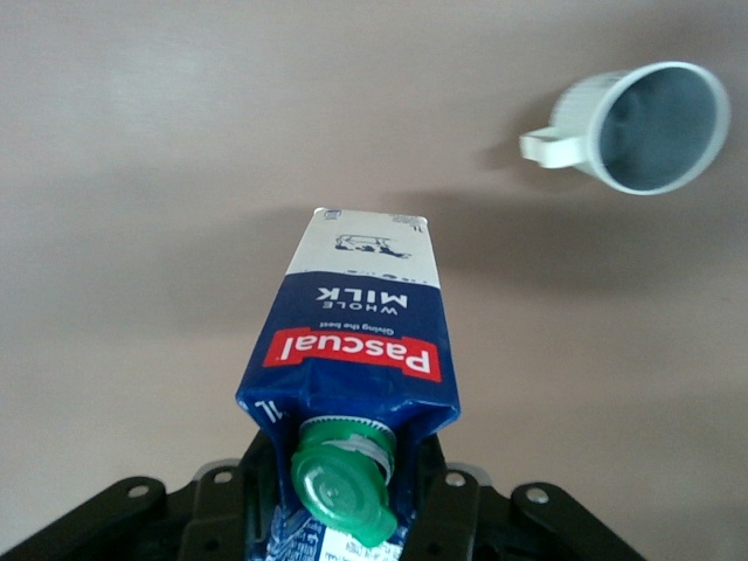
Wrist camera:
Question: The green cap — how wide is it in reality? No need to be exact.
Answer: 1 inch

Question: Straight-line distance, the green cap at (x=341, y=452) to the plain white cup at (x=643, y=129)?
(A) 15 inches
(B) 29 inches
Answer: (A)

